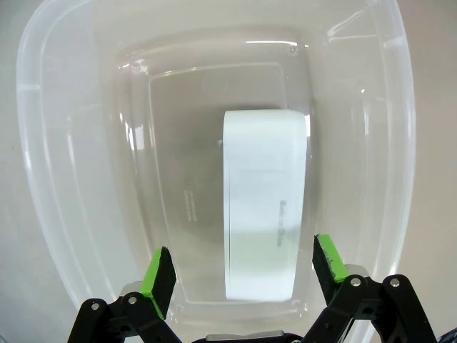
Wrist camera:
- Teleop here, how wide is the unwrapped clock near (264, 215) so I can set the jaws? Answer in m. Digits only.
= 0.046
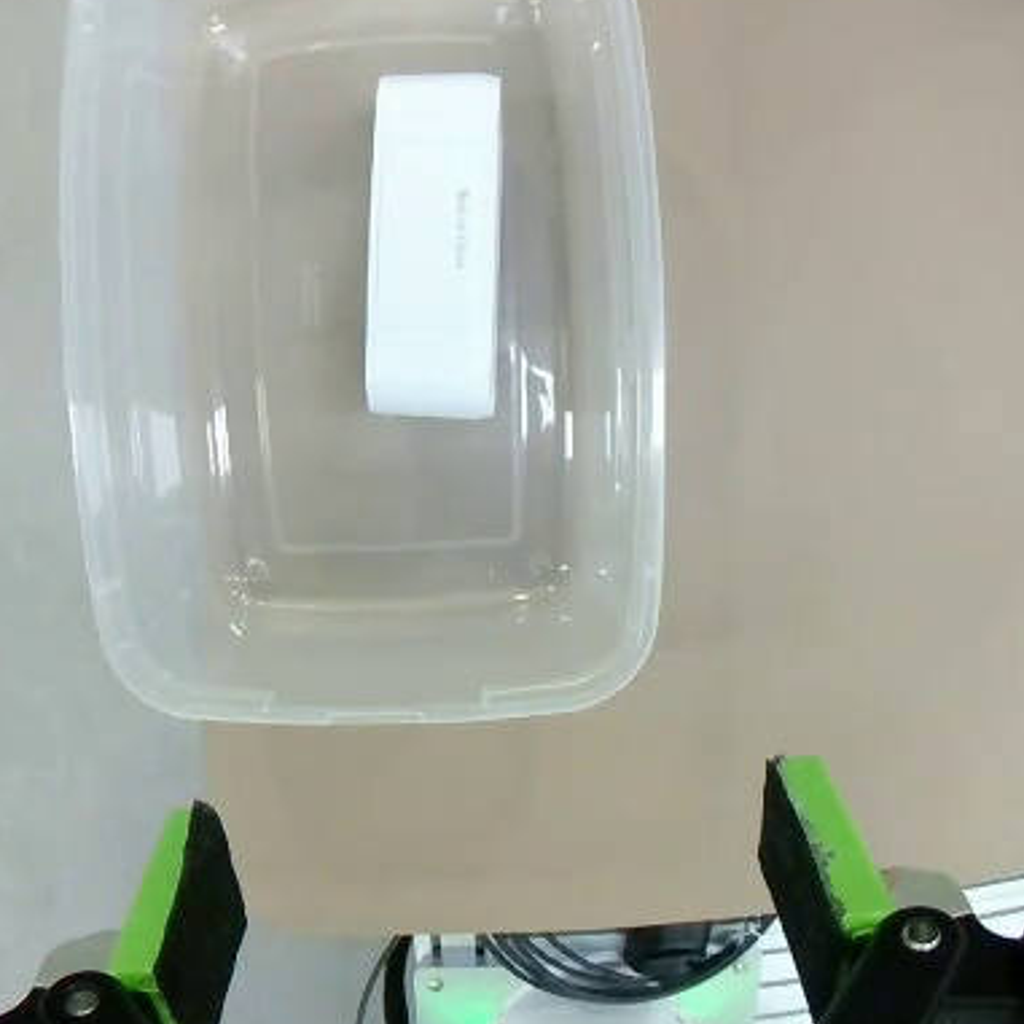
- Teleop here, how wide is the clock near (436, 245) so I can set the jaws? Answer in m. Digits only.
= 0.048
